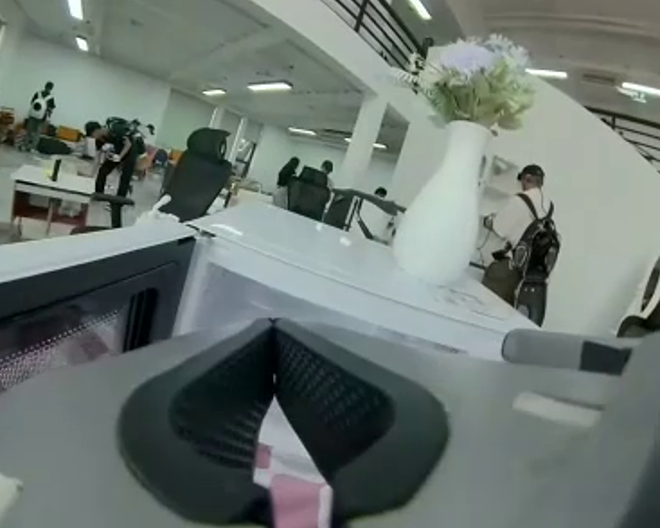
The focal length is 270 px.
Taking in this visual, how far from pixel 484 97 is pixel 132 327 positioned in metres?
0.428

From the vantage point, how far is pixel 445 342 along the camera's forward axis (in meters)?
0.273

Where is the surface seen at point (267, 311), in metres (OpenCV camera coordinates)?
(-0.063, 0.050, 0.279)

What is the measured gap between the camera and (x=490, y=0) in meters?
2.811

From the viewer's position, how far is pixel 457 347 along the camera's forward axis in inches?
10.86

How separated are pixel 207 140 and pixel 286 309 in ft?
3.869

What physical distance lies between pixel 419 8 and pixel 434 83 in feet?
13.162

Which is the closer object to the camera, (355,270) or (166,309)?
(166,309)

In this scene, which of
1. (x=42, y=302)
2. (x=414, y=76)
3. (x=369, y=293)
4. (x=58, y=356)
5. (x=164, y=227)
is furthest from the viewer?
(x=414, y=76)

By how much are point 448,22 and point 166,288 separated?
488.5 centimetres

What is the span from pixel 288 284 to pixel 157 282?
11.4cm

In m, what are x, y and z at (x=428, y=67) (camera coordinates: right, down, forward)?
(0.147, -0.255, 0.304)

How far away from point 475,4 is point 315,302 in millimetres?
5354

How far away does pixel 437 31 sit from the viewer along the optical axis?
9.863ft

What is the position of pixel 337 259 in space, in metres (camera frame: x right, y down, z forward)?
(0.008, -0.005, 0.306)

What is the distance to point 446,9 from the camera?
279.8 cm

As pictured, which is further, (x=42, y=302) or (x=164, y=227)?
(x=164, y=227)

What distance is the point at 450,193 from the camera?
0.318 meters

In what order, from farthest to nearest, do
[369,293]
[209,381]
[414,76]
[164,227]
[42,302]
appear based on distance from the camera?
[414,76]
[369,293]
[164,227]
[42,302]
[209,381]

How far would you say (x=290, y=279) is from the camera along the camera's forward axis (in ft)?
0.819

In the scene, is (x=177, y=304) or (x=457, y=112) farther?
(x=457, y=112)

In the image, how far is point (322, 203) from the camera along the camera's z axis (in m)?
2.810

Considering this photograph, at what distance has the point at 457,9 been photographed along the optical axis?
2815mm
